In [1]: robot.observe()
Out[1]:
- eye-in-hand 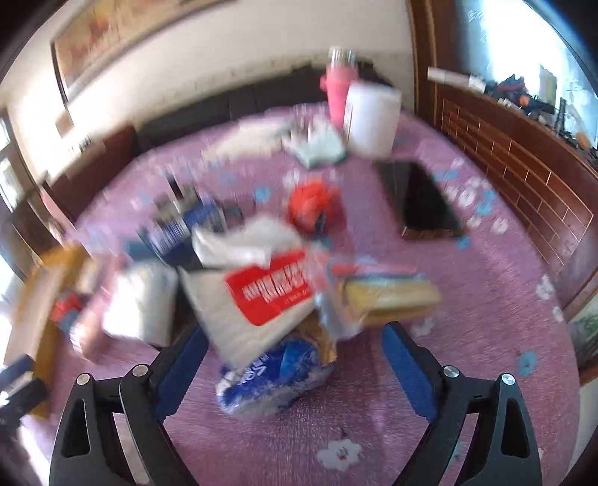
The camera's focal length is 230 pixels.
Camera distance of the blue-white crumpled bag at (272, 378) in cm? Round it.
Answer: approx. 12 cm
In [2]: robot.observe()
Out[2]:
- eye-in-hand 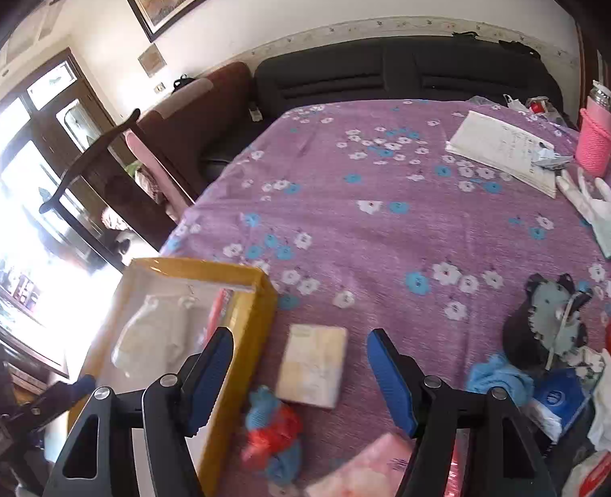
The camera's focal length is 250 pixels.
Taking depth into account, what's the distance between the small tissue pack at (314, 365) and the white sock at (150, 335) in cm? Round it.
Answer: approx. 18 cm
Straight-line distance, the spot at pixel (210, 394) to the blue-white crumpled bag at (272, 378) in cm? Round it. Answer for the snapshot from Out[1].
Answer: approx. 7 cm
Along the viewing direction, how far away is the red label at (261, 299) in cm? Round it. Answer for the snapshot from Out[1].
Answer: approx. 13 cm
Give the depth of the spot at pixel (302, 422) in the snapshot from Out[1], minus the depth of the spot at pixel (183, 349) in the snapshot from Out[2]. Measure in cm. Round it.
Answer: -10 cm
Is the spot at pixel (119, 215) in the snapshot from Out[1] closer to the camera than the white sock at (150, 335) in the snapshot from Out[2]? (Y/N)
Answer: N
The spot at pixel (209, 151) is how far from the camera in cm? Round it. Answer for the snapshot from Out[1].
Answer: approx. 47 cm
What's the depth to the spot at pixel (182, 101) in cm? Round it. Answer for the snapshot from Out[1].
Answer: approx. 132 cm
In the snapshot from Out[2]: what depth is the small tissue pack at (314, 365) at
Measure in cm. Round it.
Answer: approx. 17 cm
